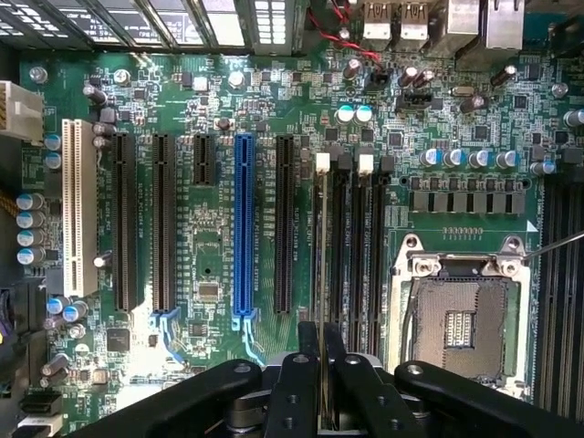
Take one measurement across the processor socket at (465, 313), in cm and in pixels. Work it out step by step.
Real span ≈ 7.7 cm
Edge pixels: (389, 311), (528, 316)
Span in pixels = √((528 − 389)² + (316 − 311)²) = 139 px
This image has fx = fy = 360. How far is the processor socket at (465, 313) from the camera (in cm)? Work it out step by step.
Distance from the camera = focal length × real span ÷ span in pixels = 360 × 7.7 ÷ 139 = 19.9 cm
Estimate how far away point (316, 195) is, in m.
0.187
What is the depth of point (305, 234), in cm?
18.9
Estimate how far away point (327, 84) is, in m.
0.186
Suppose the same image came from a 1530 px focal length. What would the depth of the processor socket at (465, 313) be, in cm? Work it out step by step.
Distance from the camera = focal length × real span ÷ span in pixels = 1530 × 7.7 ÷ 139 = 84.8 cm
